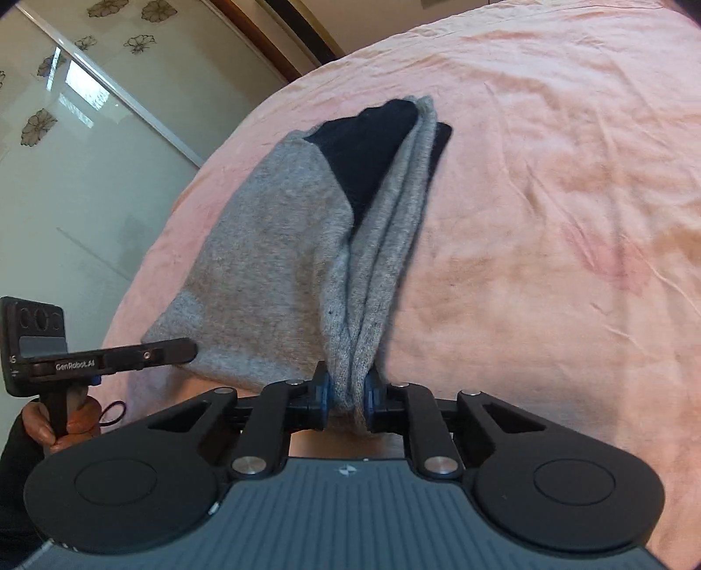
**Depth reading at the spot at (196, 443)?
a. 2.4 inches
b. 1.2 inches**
a. 2.4 inches

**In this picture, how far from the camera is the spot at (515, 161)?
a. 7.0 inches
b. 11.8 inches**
a. 7.0 inches

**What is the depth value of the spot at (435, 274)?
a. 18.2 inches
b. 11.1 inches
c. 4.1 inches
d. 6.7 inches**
d. 6.7 inches

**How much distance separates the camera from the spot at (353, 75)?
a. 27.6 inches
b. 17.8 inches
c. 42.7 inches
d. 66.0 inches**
b. 17.8 inches

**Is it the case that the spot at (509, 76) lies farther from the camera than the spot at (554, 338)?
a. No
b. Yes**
b. Yes

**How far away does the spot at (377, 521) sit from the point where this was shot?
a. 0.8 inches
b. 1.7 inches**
b. 1.7 inches

